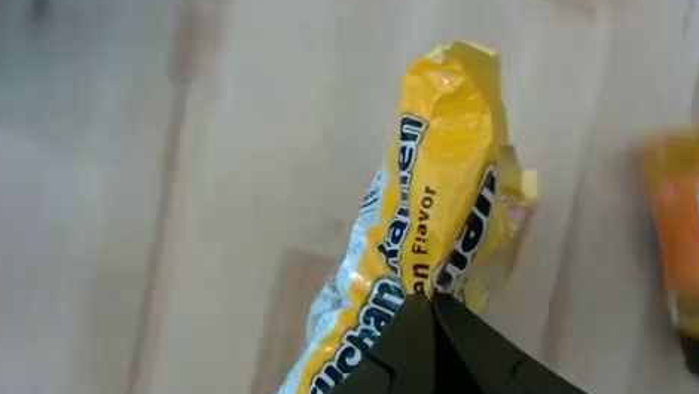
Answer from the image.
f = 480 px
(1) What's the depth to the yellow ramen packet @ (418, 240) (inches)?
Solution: That's 4.2 in.
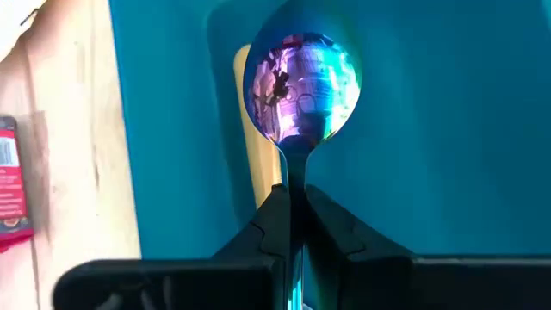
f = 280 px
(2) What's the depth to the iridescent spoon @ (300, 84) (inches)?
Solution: That's 3.7 in.
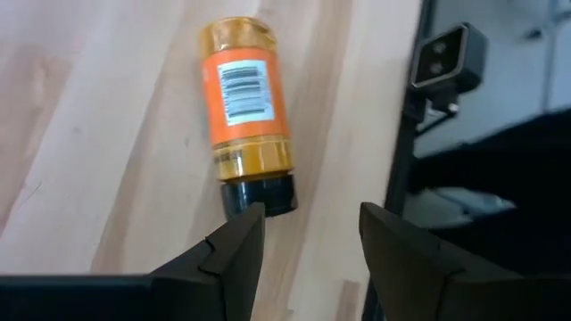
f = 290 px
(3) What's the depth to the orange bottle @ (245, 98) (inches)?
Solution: That's 6.1 in.
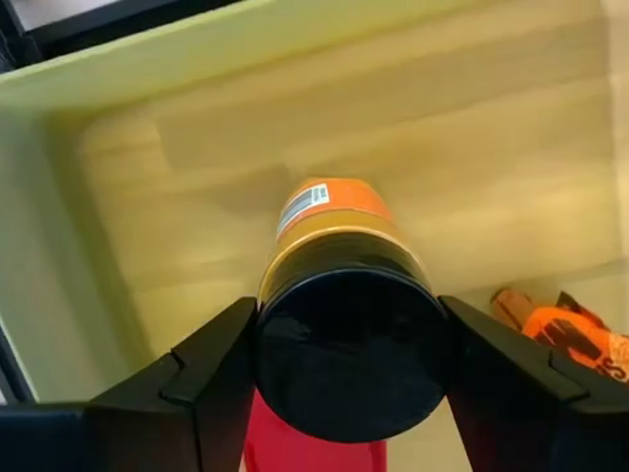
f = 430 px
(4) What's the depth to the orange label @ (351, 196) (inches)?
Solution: That's 5.1 in.
